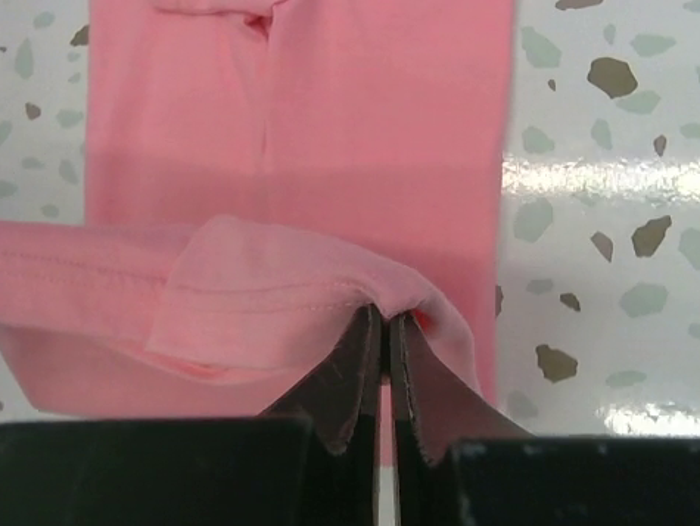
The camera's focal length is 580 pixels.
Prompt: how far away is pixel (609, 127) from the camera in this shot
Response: Around 24.1 cm

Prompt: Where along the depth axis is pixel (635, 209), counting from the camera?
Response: Around 24.0 cm

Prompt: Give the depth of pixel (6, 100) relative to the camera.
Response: Around 33.4 cm

